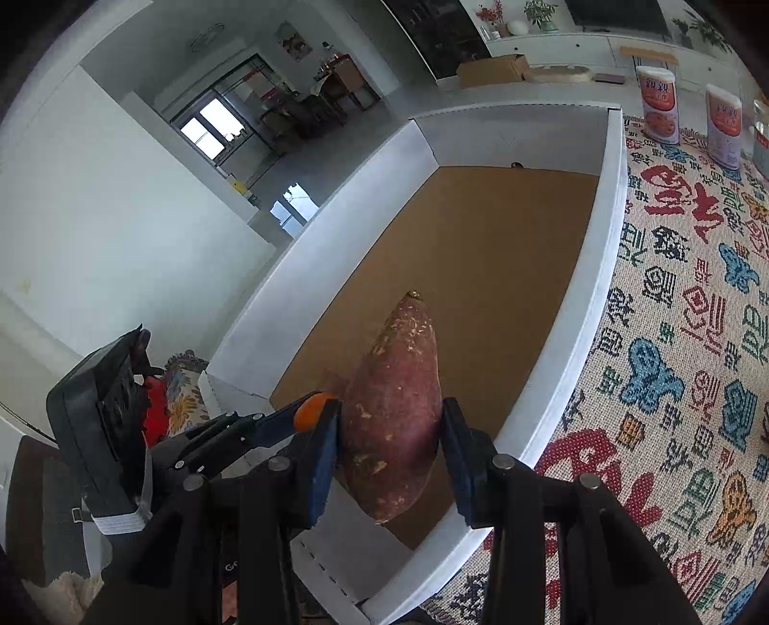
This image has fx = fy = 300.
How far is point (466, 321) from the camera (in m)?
0.265
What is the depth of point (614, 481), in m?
0.140
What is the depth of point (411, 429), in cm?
10.2
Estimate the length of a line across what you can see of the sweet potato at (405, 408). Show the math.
Real size ≈ 3.9 cm
Opposite edges: (342, 403), (441, 411)
Size in pixels = √((441 − 342)² + (411 − 403)²) = 99 px
